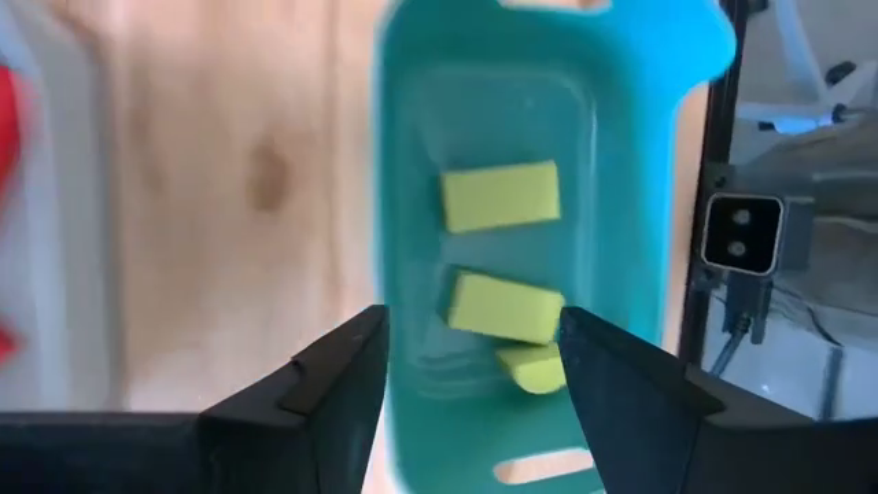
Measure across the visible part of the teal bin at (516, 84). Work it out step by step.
Real size ≈ 14.3 cm
Edges: (379, 247), (668, 247)
Apparent size = 668 − 379 = 289 px
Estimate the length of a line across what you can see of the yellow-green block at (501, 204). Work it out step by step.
Real size ≈ 2.9 cm
Edges: (498, 168), (504, 225)
Apparent size = √((504 − 498)² + (225 − 168)²) = 57 px
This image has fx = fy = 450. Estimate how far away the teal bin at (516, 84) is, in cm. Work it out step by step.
Distance = focal length × real size / apparent size = 450 × 14.3 / 289 = 22.3 cm
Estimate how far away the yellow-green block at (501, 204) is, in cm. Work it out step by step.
Distance = focal length × real size / apparent size = 450 × 2.9 / 57 = 22.9 cm
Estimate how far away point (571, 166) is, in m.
0.247
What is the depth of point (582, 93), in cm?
23.9
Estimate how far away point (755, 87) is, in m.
0.276
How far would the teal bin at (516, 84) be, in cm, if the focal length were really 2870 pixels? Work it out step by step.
Distance = focal length × real size / apparent size = 2870 × 14.3 / 289 = 142.0 cm
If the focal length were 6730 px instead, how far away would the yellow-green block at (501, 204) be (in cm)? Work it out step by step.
Distance = focal length × real size / apparent size = 6730 × 2.9 / 57 = 342.4 cm
